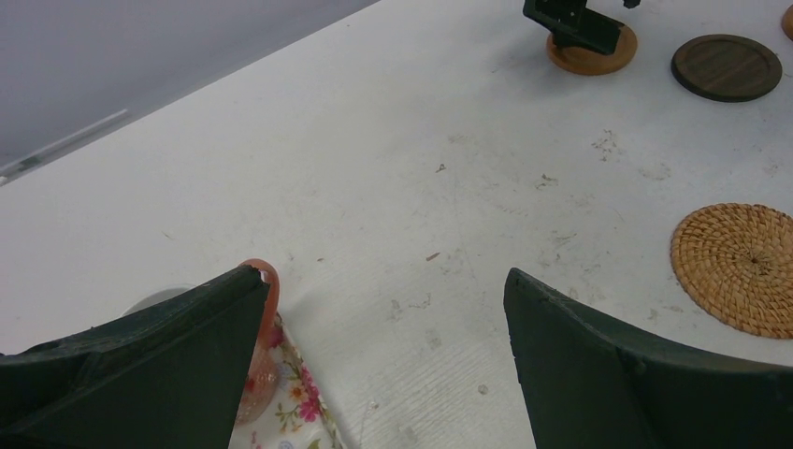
What lateral direction should the gripper take to approach the floral-patterned tray at (x=295, y=425)?
=> Left
Which way do you shift the gripper sideways to widen the gap between it and the dark brown coaster at (x=725, y=65)?
=> Left
The floral-patterned tray at (x=295, y=425) won't move. To reach it, does the dark brown coaster at (x=725, y=65) go up or down in the image?
=> Down
